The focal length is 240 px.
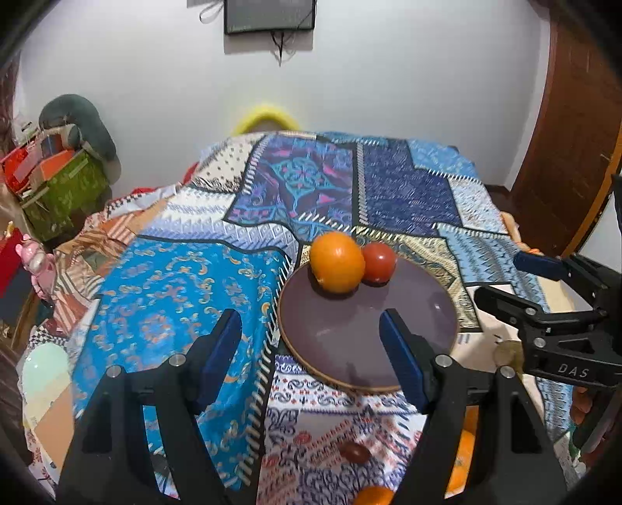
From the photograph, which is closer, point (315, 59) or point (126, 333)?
point (126, 333)

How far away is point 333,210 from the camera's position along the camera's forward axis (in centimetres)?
37.3

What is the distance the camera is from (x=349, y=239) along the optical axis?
26.2cm

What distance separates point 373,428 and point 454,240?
326 millimetres

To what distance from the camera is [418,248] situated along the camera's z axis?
0.35 m

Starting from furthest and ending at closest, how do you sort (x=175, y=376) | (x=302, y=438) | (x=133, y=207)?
1. (x=133, y=207)
2. (x=302, y=438)
3. (x=175, y=376)

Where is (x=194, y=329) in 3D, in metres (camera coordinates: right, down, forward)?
(-0.109, 0.073, 0.193)

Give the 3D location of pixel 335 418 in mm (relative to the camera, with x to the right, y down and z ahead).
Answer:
(20, 144, 168)

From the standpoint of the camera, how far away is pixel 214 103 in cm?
93.8

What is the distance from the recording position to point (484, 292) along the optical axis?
127 mm

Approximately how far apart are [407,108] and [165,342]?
145.8 centimetres

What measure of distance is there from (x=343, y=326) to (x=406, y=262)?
0.13 meters

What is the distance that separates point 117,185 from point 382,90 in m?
1.64

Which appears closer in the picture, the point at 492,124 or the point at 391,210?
the point at 391,210

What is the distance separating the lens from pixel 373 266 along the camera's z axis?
26.9 cm

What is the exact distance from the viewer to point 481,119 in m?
1.16

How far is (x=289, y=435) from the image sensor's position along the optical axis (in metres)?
0.16
